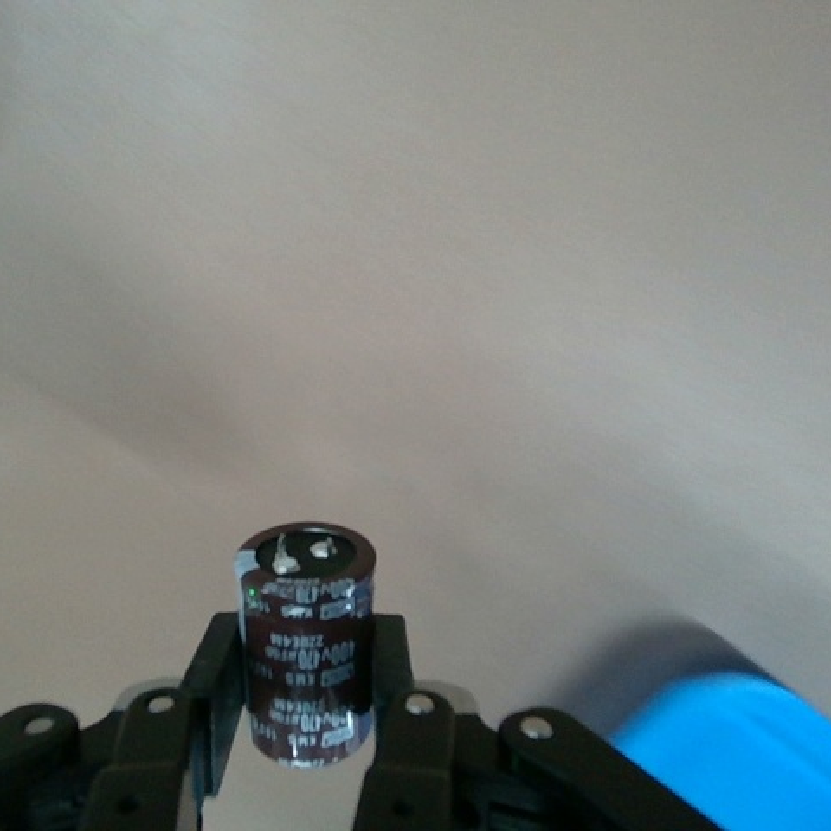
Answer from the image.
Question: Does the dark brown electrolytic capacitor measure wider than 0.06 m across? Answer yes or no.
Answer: No.

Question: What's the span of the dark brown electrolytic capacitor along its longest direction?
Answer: ~0.052 m.

